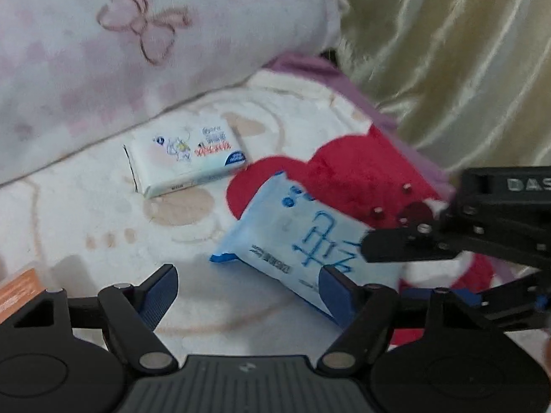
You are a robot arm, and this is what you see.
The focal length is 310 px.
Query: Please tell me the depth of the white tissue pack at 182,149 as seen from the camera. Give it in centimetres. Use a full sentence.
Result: The camera sees the white tissue pack at 182,149 at a depth of 22.0cm.
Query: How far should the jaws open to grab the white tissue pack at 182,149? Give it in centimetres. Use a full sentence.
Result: The real width of the white tissue pack at 182,149 is roughly 8.1cm.
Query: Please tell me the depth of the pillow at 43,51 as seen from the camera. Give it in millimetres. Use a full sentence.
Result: The camera is separated from the pillow at 43,51 by 167mm.
